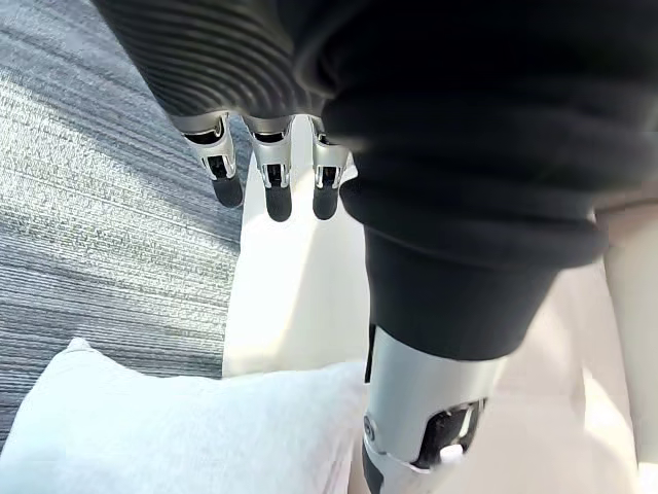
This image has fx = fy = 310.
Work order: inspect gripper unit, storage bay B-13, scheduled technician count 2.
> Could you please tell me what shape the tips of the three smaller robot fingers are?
Rounded, like blunt capsules
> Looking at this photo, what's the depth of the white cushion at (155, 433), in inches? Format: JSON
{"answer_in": 8.0}
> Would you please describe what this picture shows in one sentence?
A black and silver robot hand reaches over a pale, sunlit surface with a white, pillow-like item at the lower left and a grey streaked floor beside it.
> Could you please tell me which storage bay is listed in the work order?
Bay B-13
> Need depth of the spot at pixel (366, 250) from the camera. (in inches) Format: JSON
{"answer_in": 2.7}
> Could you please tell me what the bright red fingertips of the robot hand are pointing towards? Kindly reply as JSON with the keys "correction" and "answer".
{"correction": "The fingertips are black, not bright red.", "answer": "They point towards the pale surface and white fabric item below."}
